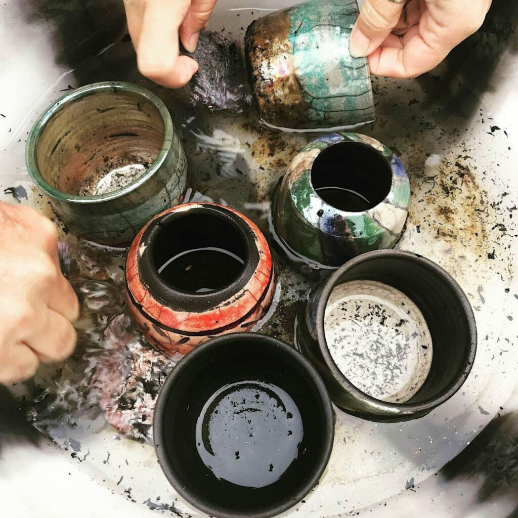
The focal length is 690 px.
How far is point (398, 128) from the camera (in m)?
0.525
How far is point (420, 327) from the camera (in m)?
0.449
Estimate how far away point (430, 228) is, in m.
0.496
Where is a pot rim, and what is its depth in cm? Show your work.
Pixel: (357, 391)
Edge pixels: (352, 259), (434, 406)
Apparent span = √((434 - 352)² + (406 - 259)²) = 168 px
Actual span ≈ 9.2 cm
Distance from the camera = focal length · actual span / apparent span = 690 · 9.2 / 168 = 37.8 cm
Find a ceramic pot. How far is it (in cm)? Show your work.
Pixel: (375, 326)
Edge pixels: (304, 309), (473, 357)
Apparent span = √((473 - 304)² + (357 - 309)²) = 176 px
Actual span ≈ 10.8 cm
Distance from the camera = focal length · actual span / apparent span = 690 · 10.8 / 176 = 42.3 cm
